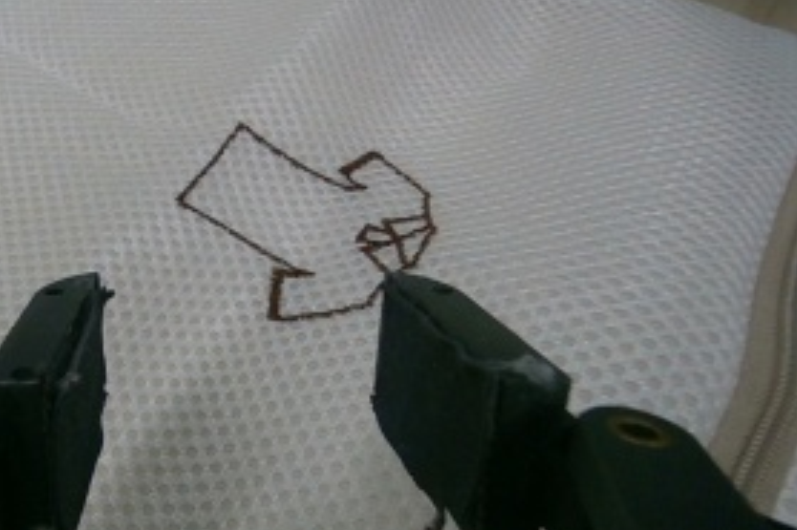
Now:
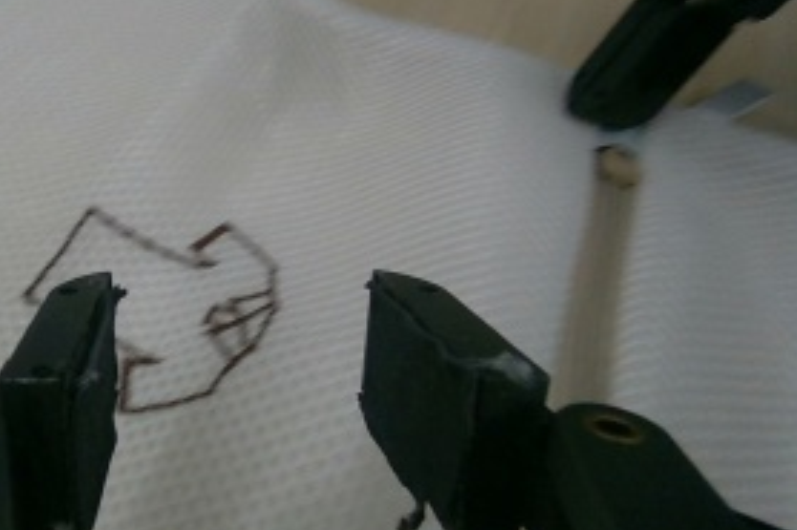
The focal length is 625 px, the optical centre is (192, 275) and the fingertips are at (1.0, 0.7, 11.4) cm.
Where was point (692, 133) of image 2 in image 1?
out of view
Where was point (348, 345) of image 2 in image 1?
[518, 265]
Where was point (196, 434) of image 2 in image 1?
[355, 343]
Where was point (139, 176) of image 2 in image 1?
[289, 97]
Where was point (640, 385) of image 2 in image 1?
out of view
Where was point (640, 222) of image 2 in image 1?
out of view
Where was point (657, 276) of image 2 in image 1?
out of view
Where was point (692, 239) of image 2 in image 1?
out of view
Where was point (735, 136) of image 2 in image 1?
out of view
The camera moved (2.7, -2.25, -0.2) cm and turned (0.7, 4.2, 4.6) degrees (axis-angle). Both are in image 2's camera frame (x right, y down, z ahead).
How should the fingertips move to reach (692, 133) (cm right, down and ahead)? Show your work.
Match in image 1: out of view, so can't triangulate
Depth ~ 19.6 cm
Right of the camera ~ 15.9 cm
Down from the camera ~ -4.5 cm
Offset = (right, down, depth) - fingertips = (15.9, -4.5, 19.6) - (1.0, 0.7, 11.4) = (14.9, -5.2, 8.2) cm
If I closed now, would that point be between the fingertips? no
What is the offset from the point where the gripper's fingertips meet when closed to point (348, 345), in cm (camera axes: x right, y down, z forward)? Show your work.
Match in image 1: (518, 265)
Lens distortion: small
Corrected for the turn = (518, 265) rotated by (-0.7, -4.2, -4.6) degrees = (460, 249)
Disparity in x = 460 - 348 = 112 px
Pixels from centre = 460 - 192 = 268 px
Depth = (focal length * move right - pixels from centre * move ahead) / disparity = (625 * 2.7 - 268 * (-0.2)) / 112 = (1687.5 - (-53.6)) / 112 = 1741.1 / 112 = 15.5 cm
Right of the camera = (x - centre x) * depth / focal length = (348 - 192) * 15.5 / 625 = 3.9 cm
Down from the camera = (y - centre y) * depth / focal length = (345 - 275) * 15.5 / 625 = 1.7 cm
Offset = (right, down, depth) - fingertips = (3.9, 1.7, 15.5) - (1.0, 0.7, 11.4) = (2.9, 1.0, 4.1) cm
If I closed now, would that point be between the fingertips? no
